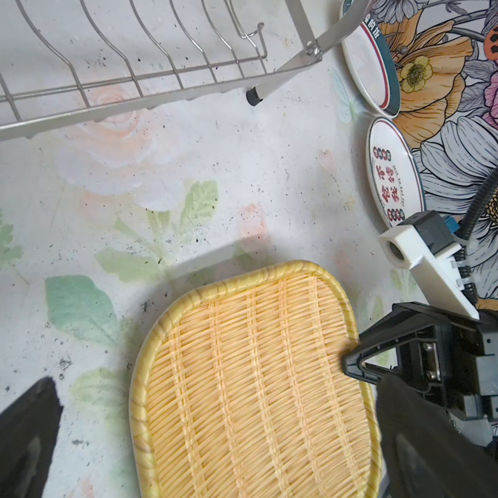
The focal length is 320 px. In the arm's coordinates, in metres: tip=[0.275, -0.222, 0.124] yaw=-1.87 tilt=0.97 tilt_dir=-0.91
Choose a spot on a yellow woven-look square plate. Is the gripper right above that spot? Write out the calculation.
Yellow woven-look square plate: pixel (255, 429)
Spot straight below the gripper: (85, 355)
Offset right in the image ≈ 0.129 m
Offset up in the image ≈ -0.058 m
Image right, in the arm's axes = (cos(yaw), sin(yaw)) = (cos(-1.87), sin(-1.87)) = (-0.295, -0.956)
Image up, in the arm's axes = (-sin(yaw), cos(yaw)) = (0.956, -0.295)
Move = offset right · image right + offset up · image up = 0.129 · (-0.295, -0.956) + (-0.058) · (0.956, -0.295) = (-0.094, -0.106) m
New position = tip + move = (0.275, -0.222) + (-0.094, -0.106) = (0.181, -0.328) m
Distance to move = √((-0.094)² + (-0.106)²) = 0.142 m
Lined up (within 0.02 m)? 0.142 ≥ 0.02, so no
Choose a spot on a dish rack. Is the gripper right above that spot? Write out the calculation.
Dish rack: pixel (197, 46)
Spot straight below the gripper: (85, 355)
Offset right in the image ≈ 0.075 m
Offset up in the image ≈ 0.242 m
Image right, in the arm's axes = (cos(yaw), sin(yaw)) = (cos(-1.87), sin(-1.87)) = (-0.295, -0.956)
Image up, in the arm's axes = (-sin(yaw), cos(yaw)) = (0.956, -0.295)
Move = offset right · image right + offset up · image up = 0.075 · (-0.295, -0.956) + 0.242 · (0.956, -0.295) = (0.209, -0.143) m
New position = tip + move = (0.275, -0.222) + (0.209, -0.143) = (0.484, -0.365) m
Distance to move = √(0.209² + (-0.143)²) = 0.253 m
Lined up (within 0.02 m)? 0.253 ≥ 0.02, so no
